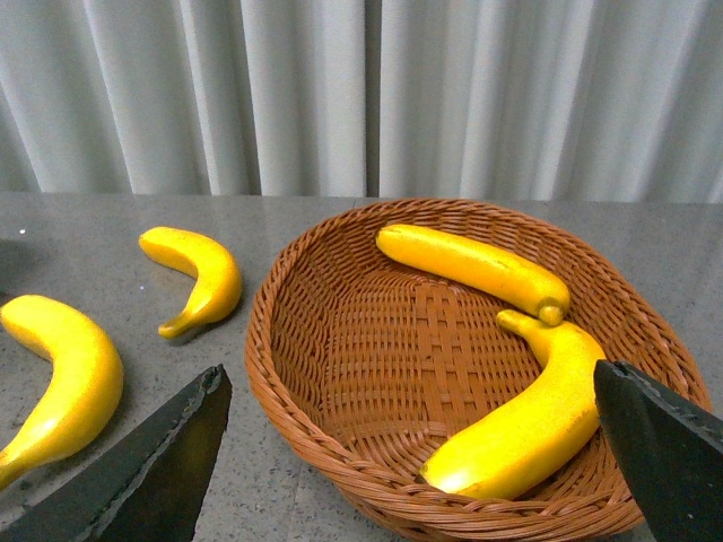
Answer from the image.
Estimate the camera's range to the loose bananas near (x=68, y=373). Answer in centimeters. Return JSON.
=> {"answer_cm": 27.8}
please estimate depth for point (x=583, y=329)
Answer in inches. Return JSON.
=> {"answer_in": 13.0}
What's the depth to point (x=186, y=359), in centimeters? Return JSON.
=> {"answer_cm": 34.2}
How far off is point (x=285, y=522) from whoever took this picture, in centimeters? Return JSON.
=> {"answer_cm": 23.5}
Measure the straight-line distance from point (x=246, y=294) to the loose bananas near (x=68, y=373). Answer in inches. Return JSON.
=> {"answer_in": 6.5}
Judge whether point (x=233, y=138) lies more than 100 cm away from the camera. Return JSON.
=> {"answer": false}
